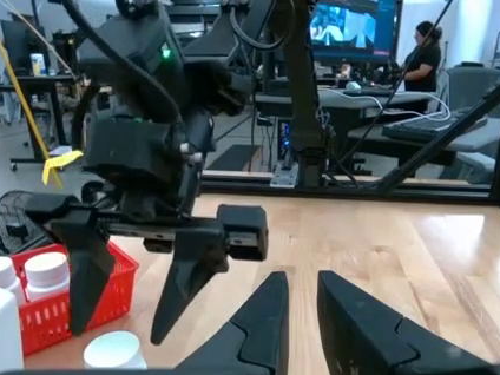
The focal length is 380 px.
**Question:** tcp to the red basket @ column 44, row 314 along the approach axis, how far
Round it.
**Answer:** Ignoring sideways offset, the red basket @ column 44, row 314 is ahead of the fingertips along the gripper's axis by 20 cm.

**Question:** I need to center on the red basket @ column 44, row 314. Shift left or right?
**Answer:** To bring the tool in line with the red basket @ column 44, row 314, nudge it left.

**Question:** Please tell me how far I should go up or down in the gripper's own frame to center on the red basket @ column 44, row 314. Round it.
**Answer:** The up/down move of the end effector in its own frame that lines it up with the red basket @ column 44, row 314 is 15 cm down.

